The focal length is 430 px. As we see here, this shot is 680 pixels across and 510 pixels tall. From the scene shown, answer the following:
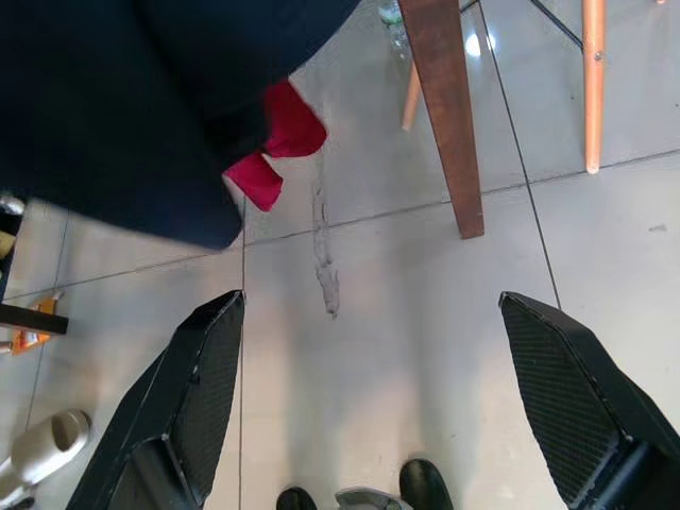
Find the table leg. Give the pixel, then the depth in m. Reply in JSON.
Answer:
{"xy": [446, 118], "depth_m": 0.401}

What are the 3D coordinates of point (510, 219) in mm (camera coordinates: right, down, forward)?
(304, -57, 747)

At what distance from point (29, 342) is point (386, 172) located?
98.1 centimetres

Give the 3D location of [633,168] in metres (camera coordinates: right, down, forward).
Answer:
(0.499, -0.141, 0.709)

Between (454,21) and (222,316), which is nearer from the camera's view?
(222,316)

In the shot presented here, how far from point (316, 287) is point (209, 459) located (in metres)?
0.75

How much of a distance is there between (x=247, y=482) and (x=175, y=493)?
77.9 centimetres

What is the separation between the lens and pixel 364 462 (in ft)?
2.27

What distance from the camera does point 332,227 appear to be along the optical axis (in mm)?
866

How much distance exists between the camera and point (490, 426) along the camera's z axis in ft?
2.12

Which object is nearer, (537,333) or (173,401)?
(173,401)

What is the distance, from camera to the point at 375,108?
939 mm

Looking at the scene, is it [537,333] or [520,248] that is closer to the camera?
[537,333]

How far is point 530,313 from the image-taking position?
95mm

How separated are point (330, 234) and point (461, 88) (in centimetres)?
52.5

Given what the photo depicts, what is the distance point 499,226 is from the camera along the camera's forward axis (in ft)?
2.45

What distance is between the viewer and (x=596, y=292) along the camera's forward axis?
2.169 feet

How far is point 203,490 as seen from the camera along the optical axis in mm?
79
